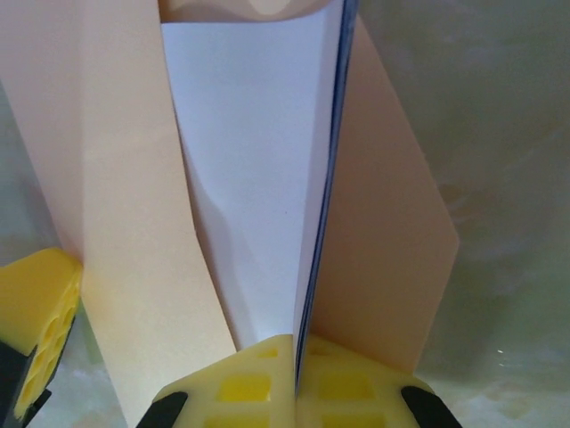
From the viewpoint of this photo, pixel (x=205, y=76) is 92 millimetres away.
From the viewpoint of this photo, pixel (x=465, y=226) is 75 millimetres away.
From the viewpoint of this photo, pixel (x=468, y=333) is 81 millimetres away.
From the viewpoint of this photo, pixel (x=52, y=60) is 122 millimetres away.
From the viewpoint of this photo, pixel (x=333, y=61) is 75 millimetres away.
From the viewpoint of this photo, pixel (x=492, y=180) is 70 millimetres away.
